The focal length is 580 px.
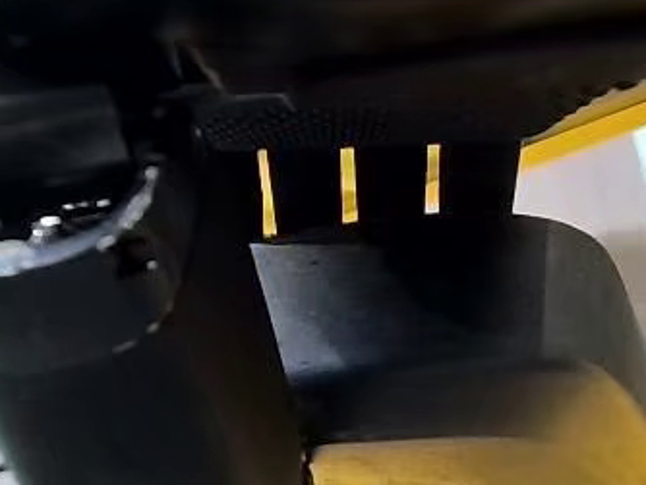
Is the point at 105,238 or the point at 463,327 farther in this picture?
the point at 463,327

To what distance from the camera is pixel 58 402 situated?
0.203ft

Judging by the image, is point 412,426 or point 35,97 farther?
point 412,426

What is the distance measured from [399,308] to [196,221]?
0.043 meters

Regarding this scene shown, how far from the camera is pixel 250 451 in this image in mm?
70

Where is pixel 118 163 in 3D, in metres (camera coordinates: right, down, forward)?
(-0.021, -0.008, 0.060)

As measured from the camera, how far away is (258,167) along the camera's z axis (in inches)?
5.23

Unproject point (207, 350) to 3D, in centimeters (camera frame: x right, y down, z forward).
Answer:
(-1.3, 1.2, 6.4)

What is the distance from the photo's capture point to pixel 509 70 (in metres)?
0.059

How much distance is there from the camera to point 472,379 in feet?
0.275

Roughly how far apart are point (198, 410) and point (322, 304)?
0.122 ft

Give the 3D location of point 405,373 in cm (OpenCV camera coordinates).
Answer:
(1.2, 1.9, 8.5)

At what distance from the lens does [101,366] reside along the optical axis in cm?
6.1

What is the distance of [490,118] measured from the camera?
7.3cm

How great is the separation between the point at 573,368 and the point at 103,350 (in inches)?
2.60

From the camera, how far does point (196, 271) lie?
6.3 cm

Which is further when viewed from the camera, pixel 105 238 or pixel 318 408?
pixel 318 408

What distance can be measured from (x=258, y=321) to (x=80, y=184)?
2.6cm

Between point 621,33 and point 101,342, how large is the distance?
0.058m

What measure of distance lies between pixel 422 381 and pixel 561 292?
0.102 ft

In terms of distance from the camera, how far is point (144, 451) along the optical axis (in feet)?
0.213
